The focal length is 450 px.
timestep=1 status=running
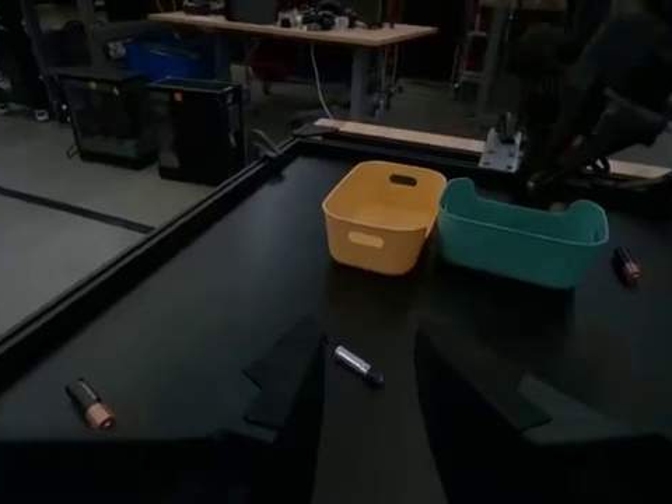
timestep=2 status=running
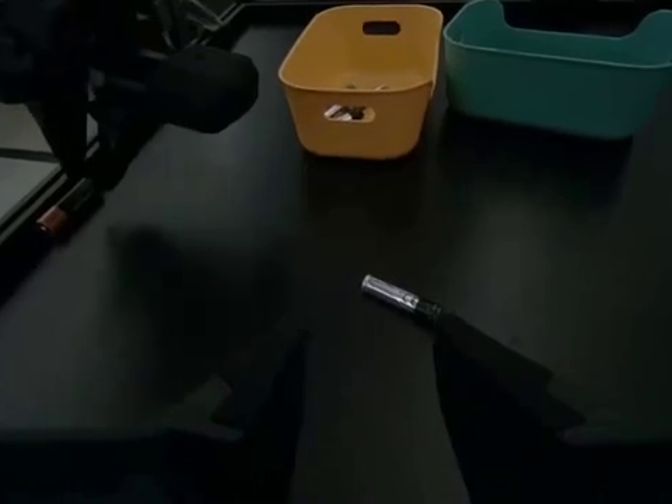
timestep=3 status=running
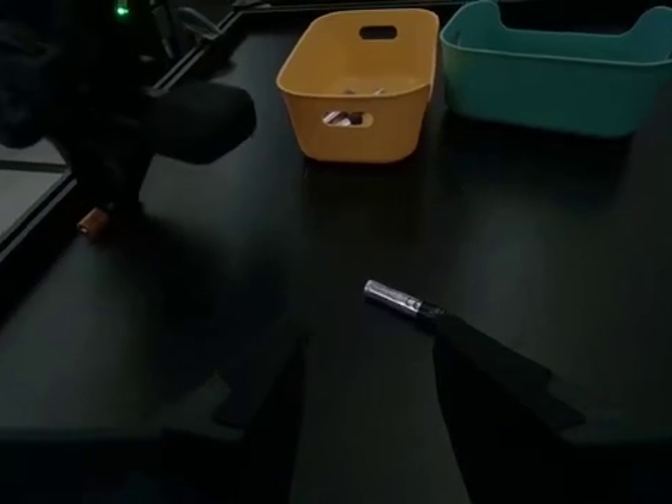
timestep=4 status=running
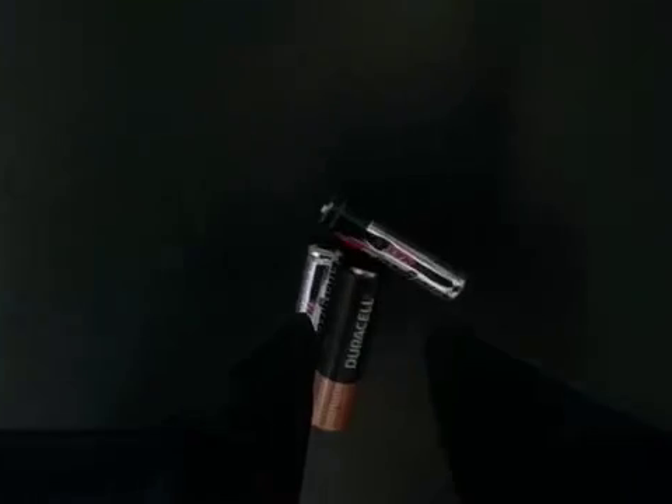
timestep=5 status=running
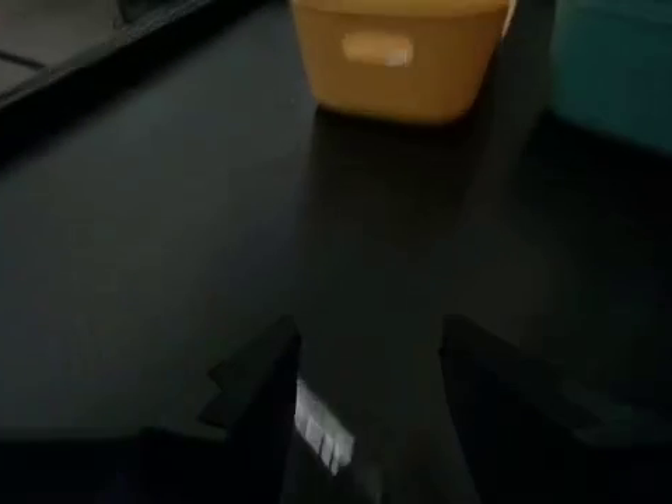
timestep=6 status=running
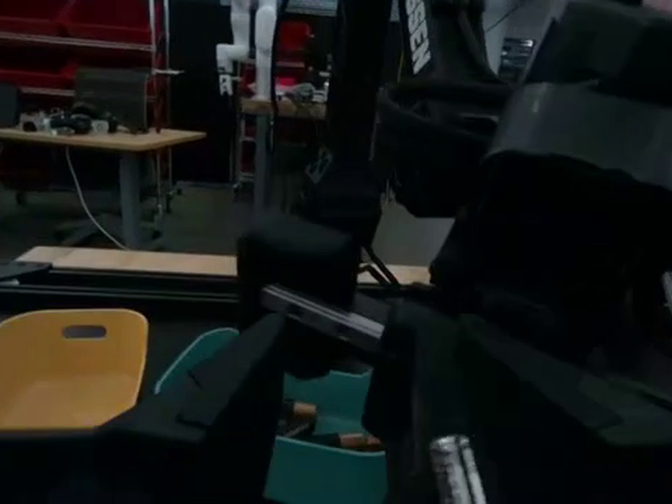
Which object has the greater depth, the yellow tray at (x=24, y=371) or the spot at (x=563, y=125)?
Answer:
the yellow tray at (x=24, y=371)
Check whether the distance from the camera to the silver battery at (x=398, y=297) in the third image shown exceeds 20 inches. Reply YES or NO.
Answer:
NO
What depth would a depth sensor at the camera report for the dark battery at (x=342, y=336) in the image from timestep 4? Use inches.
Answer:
around 5.3 inches
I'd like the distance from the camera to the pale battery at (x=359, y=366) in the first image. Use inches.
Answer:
around 13.5 inches
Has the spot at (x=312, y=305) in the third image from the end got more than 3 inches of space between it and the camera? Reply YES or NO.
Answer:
YES
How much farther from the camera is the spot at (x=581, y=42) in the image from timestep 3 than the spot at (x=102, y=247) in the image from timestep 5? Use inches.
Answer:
6.9 inches
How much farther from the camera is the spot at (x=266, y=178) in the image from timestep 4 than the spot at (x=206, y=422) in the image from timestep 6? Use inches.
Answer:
3.0 inches
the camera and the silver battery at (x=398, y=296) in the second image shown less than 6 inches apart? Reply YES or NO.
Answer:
NO
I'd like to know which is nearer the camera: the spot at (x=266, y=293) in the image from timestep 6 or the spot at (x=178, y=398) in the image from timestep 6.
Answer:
the spot at (x=178, y=398) in the image from timestep 6
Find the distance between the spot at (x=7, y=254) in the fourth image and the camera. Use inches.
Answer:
around 5.7 inches
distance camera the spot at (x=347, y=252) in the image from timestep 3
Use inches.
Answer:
around 10.8 inches
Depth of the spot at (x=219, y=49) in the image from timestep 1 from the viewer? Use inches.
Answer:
around 126.0 inches
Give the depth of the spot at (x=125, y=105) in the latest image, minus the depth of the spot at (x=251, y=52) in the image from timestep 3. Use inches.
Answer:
86.0 inches
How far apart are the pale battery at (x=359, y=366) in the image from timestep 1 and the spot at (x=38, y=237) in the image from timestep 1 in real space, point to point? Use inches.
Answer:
around 84.8 inches
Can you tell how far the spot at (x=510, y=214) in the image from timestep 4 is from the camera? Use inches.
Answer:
around 5.3 inches
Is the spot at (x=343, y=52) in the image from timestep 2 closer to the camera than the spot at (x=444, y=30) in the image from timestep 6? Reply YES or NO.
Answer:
NO
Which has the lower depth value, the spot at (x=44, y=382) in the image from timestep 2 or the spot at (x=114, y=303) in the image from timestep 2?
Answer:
the spot at (x=44, y=382) in the image from timestep 2
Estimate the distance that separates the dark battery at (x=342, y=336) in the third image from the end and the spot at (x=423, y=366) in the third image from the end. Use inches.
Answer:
around 1.2 inches
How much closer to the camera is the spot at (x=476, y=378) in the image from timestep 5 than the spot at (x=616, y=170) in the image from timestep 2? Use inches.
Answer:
8.8 inches
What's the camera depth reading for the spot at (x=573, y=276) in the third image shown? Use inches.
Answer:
around 9.7 inches
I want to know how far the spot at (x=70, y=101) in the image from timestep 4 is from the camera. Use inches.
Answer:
around 5.2 inches
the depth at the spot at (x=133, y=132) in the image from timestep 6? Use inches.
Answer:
around 103.7 inches
